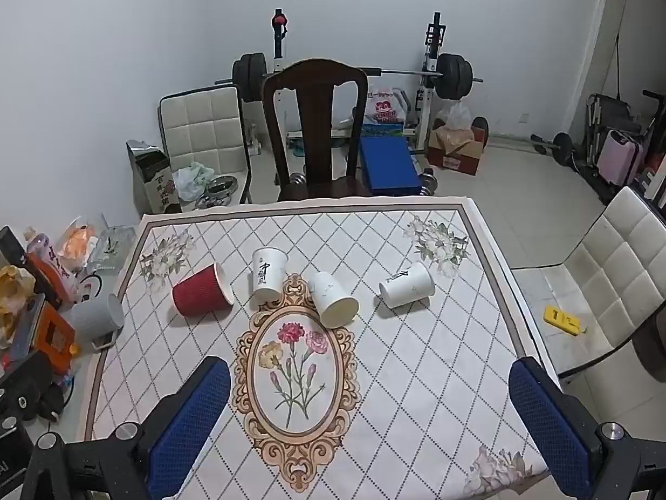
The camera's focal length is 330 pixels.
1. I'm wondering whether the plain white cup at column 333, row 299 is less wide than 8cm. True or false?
true
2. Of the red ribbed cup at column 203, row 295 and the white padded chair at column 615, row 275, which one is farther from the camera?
the white padded chair
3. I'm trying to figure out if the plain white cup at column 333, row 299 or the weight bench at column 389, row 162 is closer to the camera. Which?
the plain white cup
